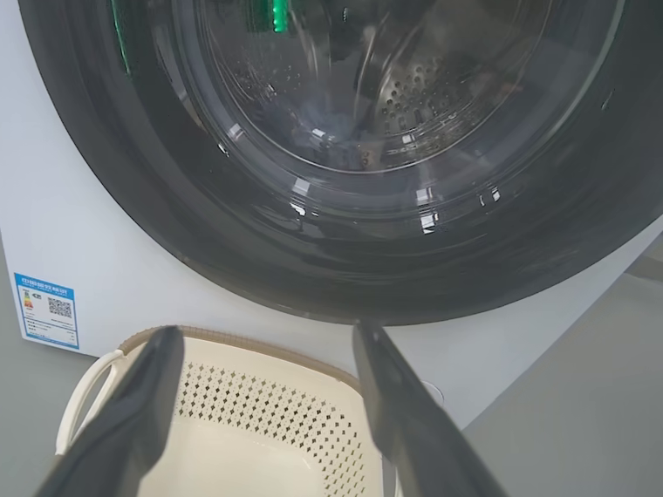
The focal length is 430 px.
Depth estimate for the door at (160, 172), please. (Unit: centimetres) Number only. 30
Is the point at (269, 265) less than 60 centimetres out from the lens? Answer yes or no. yes
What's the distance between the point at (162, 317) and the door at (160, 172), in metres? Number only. 0.17
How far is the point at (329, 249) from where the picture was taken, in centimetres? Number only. 36
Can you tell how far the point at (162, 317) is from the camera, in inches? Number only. 16
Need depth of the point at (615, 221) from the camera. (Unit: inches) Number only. 12
